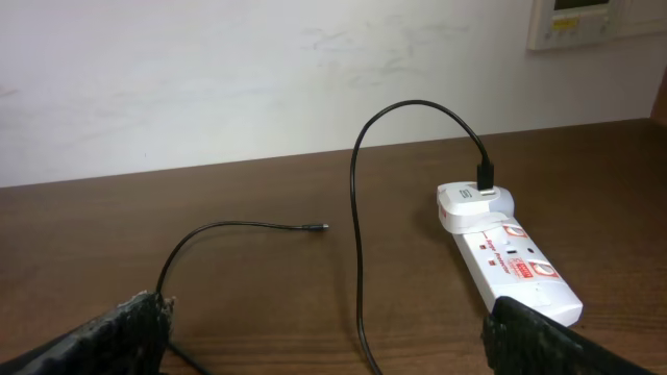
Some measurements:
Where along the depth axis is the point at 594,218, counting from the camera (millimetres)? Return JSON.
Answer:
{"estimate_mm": 380}
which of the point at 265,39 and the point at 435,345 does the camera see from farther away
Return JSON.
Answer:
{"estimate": "point at 265,39"}
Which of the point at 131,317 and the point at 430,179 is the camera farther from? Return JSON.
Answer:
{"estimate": "point at 430,179"}
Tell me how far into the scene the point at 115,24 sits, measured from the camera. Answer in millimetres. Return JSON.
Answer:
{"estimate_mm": 521}
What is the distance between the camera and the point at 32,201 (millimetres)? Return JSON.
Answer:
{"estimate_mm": 583}
